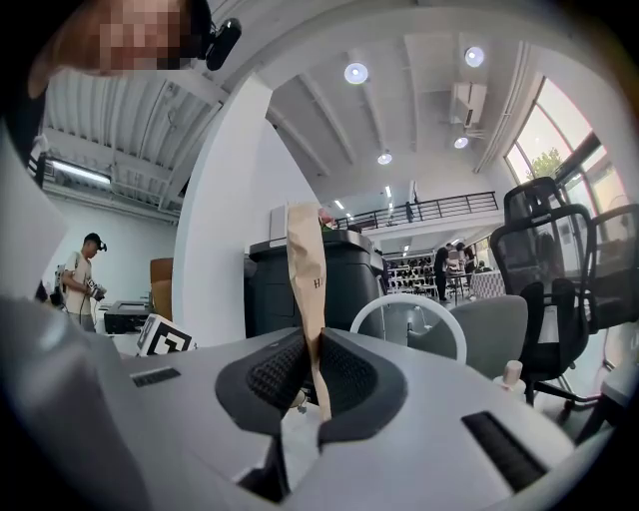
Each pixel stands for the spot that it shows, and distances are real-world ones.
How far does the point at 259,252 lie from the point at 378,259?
0.478 meters

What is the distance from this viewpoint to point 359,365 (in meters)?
0.064

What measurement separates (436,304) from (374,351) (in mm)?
191

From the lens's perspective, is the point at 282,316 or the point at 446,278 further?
the point at 446,278

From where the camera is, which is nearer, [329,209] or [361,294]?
[361,294]

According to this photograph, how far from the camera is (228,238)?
1.784ft

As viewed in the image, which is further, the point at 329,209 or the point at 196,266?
the point at 329,209

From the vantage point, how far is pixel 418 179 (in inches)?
185.30

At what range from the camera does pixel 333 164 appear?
18.956 ft

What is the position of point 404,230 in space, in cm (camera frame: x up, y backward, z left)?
(84.4, -501.4, -311.4)

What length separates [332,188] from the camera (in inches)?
251.93

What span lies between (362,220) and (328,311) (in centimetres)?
614.5

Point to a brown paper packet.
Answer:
(304, 269)

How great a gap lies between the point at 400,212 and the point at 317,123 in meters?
4.367

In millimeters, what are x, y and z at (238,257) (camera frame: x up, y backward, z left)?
(-19, -576, 332)

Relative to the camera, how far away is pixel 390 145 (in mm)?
4496

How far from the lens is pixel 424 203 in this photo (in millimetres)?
4718

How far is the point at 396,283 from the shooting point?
221.98 inches
